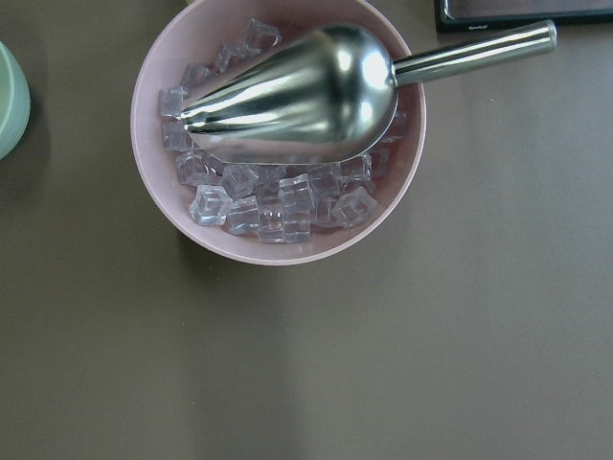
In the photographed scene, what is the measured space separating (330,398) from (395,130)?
23.0 cm

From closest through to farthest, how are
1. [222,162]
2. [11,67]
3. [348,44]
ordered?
[348,44], [222,162], [11,67]

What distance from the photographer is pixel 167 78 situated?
32.8 centimetres

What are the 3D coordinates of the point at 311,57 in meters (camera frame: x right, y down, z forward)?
(0.003, -0.110, 0.285)

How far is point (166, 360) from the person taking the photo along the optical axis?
0.39 m

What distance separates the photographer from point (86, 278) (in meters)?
0.40

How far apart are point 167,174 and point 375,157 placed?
0.16m

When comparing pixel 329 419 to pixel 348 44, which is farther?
pixel 329 419

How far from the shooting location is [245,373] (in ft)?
1.27

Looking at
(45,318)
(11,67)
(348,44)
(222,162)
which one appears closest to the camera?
(348,44)

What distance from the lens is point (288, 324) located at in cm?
38.8

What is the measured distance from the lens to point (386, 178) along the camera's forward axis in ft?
1.09

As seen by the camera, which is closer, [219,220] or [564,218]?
[219,220]

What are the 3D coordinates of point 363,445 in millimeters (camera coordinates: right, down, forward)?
(48, 186, 380)

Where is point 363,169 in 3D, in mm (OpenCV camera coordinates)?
(42, -44, 330)

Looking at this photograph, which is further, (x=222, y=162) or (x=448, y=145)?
(x=448, y=145)

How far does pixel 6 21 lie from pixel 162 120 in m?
0.22

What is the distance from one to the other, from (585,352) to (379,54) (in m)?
0.31

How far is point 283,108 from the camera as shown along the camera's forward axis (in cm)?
29.2

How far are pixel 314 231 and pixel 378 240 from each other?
0.240 ft

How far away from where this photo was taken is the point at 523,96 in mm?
394

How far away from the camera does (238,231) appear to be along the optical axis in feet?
1.13

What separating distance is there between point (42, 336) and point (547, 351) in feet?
1.45
